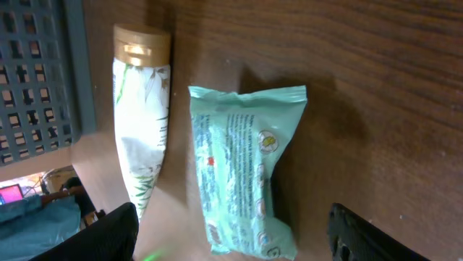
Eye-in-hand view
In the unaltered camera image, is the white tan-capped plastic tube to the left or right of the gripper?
left

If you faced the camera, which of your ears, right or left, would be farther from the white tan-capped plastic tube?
left

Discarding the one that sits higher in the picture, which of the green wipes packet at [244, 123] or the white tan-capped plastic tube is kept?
the green wipes packet

